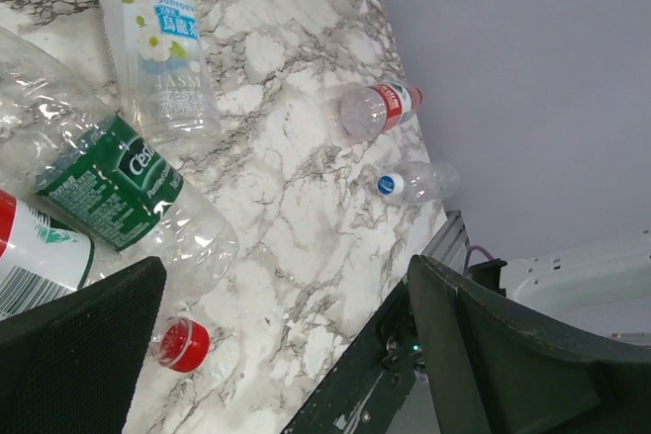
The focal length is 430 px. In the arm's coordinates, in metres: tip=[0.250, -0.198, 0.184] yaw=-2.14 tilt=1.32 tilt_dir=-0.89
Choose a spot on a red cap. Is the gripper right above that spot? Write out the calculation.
Red cap: pixel (180, 349)
Where the gripper would land: (62, 296)
Offset right in the picture ≈ 0.057 m
Offset up in the picture ≈ -0.031 m
Picture right, in the arm's axes = (cos(yaw), sin(yaw)) = (cos(-2.14), sin(-2.14)) = (-0.539, -0.842)
Picture up, in the arm's axes = (-sin(yaw), cos(yaw)) = (0.842, -0.539)
Move = offset right * picture right + offset up * picture up = 0.057 * (-0.539, -0.842) + (-0.031) * (0.842, -0.539) = (-0.057, -0.031) m
New position = tip + move = (0.250, -0.198) + (-0.057, -0.031) = (0.193, -0.229) m
Length of the move = sqrt((-0.057)^2 + (-0.031)^2) = 0.065 m
Lined up (within 0.02 m)? 0.065 >= 0.02, so no
